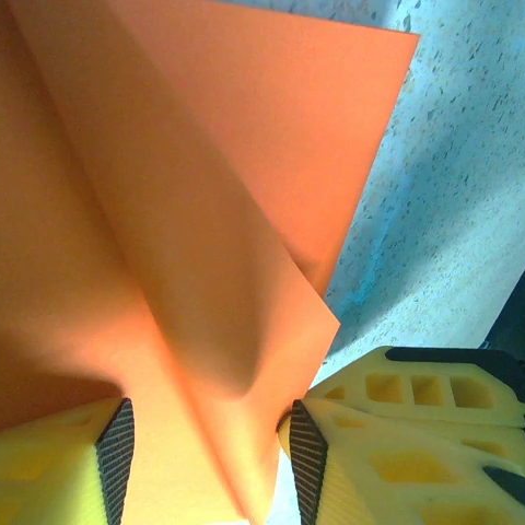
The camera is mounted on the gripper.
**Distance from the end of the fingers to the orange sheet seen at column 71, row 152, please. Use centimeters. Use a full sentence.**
Measured from the fingertips, the orange sheet seen at column 71, row 152 is 6.3 cm away.

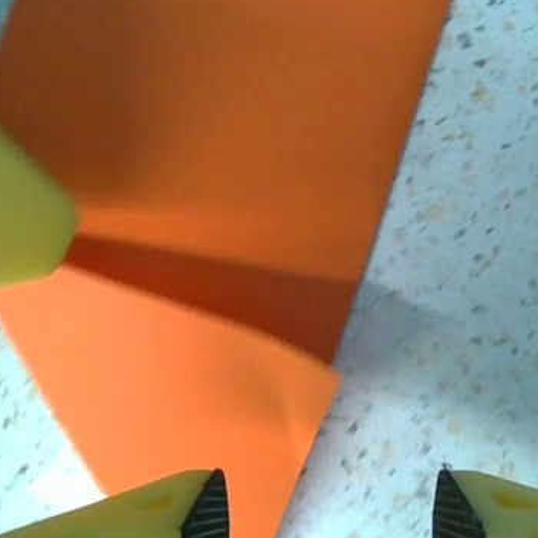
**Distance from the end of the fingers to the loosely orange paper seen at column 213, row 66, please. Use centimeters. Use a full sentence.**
Measured from the fingertips, the loosely orange paper seen at column 213, row 66 is 10.7 cm away.

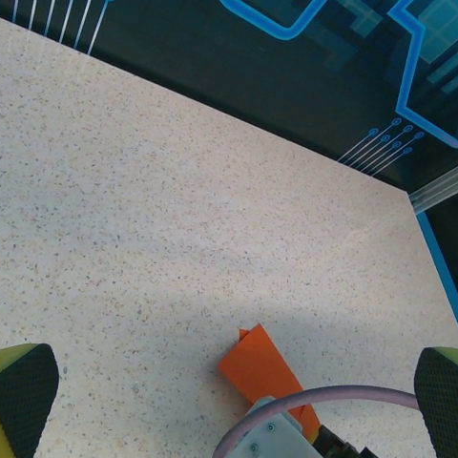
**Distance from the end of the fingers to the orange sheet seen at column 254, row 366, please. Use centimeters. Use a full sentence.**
Measured from the fingertips, the orange sheet seen at column 254, row 366 is 33.9 cm away.

